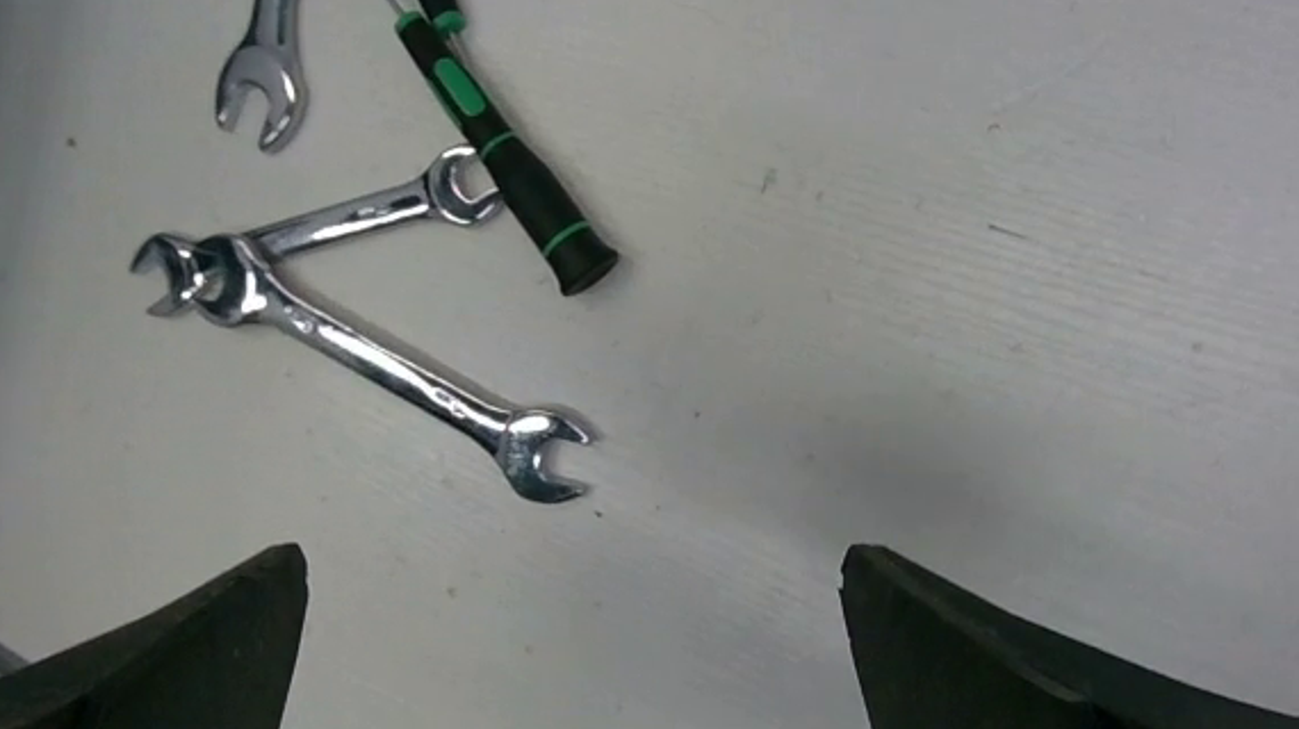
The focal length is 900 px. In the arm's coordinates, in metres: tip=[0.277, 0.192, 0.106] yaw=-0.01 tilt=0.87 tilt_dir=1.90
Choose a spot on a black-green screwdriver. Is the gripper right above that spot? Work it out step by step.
Black-green screwdriver: at (477, 126)
Spot straight below the gripper: (722, 496)
Error right in the picture ≈ -0.066 m
Error up in the picture ≈ 0.106 m
Picture right, in the arm's axes = (cos(yaw), sin(yaw)) = (cos(-0.01), sin(-0.01)) = (1.000, -0.010)
Picture up, in the arm's axes = (-sin(yaw), cos(yaw)) = (0.010, 1.000)
Move = error right × picture right + error up × picture up = -0.066 × (1.000, -0.010) + 0.106 × (0.010, 1.000) = (-0.065, 0.107) m
Goal = tip + move = (0.277, 0.192) + (-0.065, 0.107) = (0.212, 0.299) m
Distance to move = √((-0.065)² + 0.107²) = 0.125 m
Lined up (within 0.02 m)? 0.125 ≥ 0.02, so no
